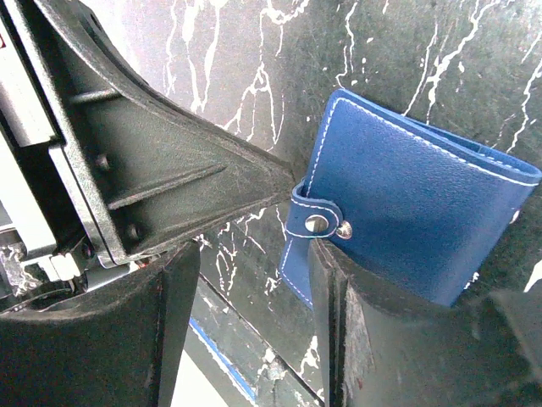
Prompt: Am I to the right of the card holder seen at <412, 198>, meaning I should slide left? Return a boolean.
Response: False

